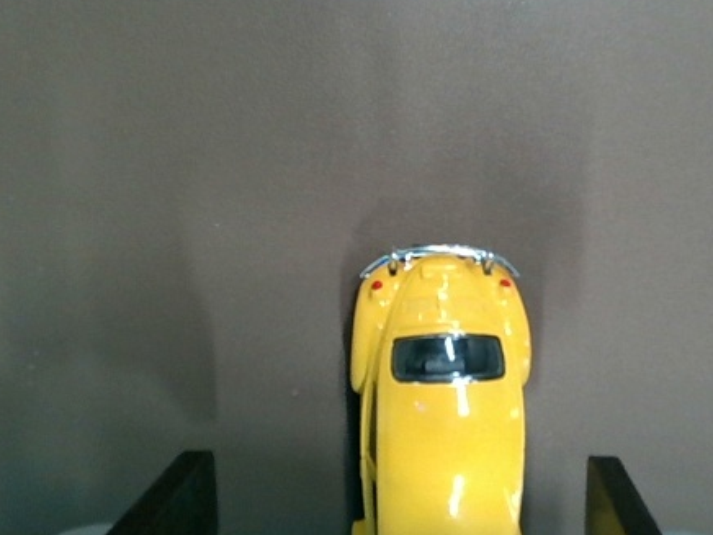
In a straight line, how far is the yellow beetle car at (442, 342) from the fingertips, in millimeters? 41 millimeters.
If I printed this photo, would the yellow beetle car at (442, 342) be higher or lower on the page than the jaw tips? Higher.
